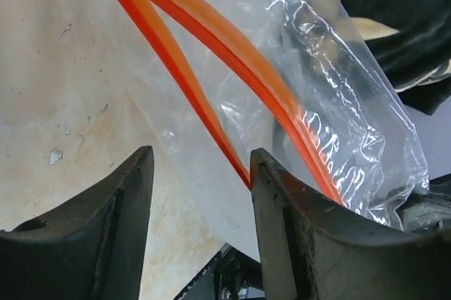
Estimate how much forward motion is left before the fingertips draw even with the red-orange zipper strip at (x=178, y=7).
Approx. 2.5 cm.

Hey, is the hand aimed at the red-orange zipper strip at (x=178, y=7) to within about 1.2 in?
no

